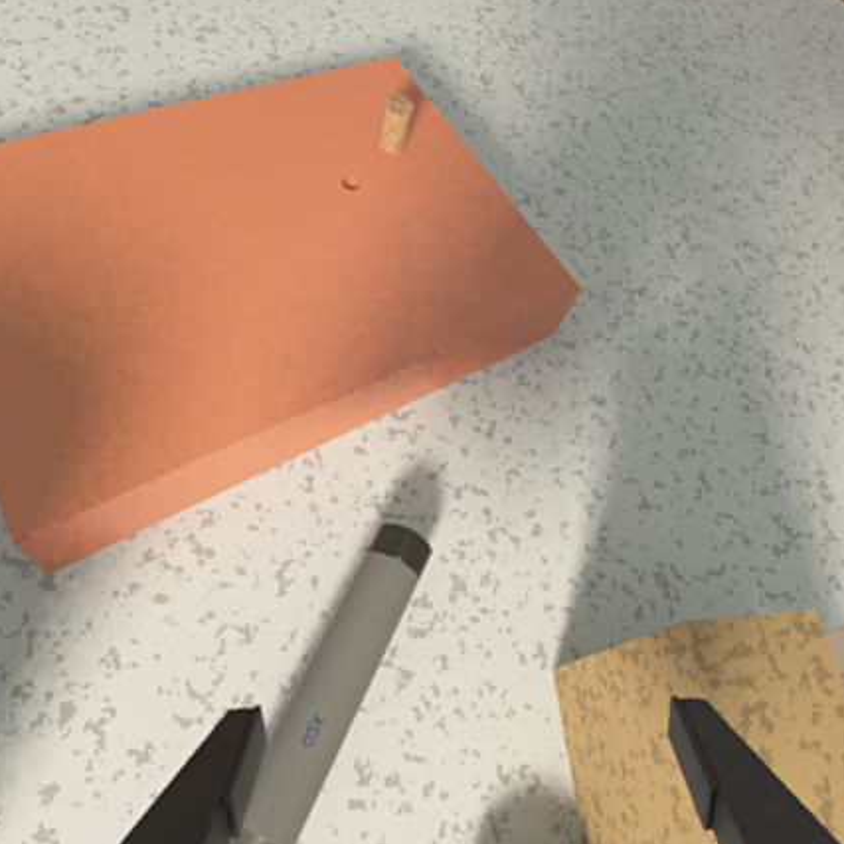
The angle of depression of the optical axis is 61 deg.
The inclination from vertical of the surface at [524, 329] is 0 deg.
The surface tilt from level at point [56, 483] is 0 deg.
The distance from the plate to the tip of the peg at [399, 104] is 1.6 centimeters.
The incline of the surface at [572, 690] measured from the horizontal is 90 deg.
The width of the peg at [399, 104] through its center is 1.0 centimeters.
